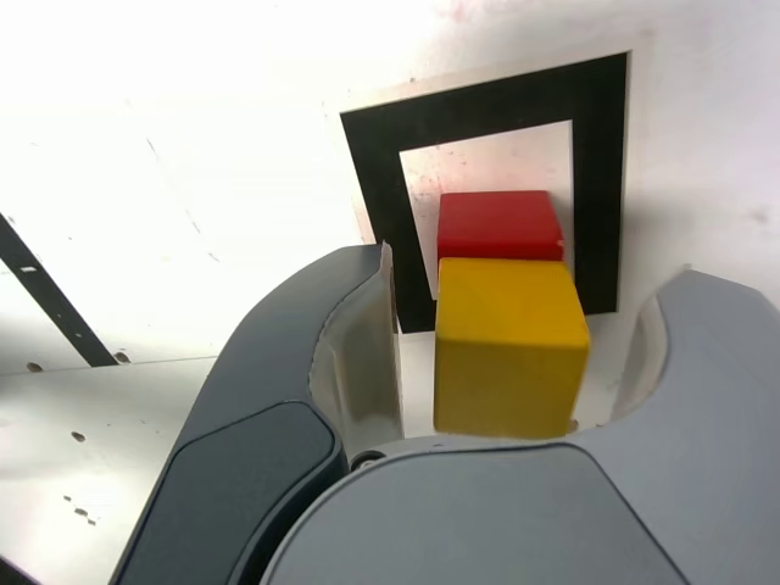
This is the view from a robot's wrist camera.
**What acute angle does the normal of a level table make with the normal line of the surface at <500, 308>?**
89 deg

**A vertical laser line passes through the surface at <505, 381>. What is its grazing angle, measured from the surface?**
84 deg

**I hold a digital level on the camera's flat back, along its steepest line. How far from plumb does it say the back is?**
53 deg

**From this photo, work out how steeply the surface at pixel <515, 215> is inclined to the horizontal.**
89 deg

